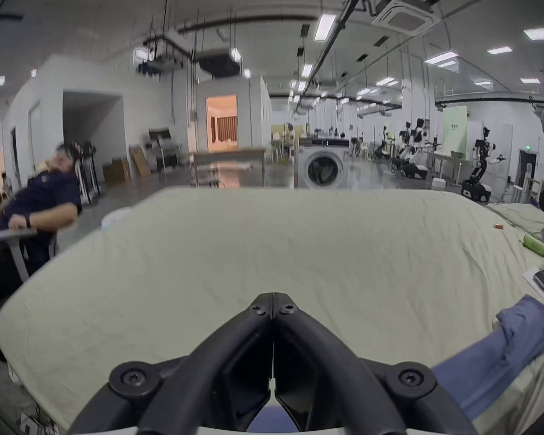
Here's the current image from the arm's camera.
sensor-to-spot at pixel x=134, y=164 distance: 4.52 meters
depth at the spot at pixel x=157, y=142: 5.15 meters
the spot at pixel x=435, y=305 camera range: 0.30 meters
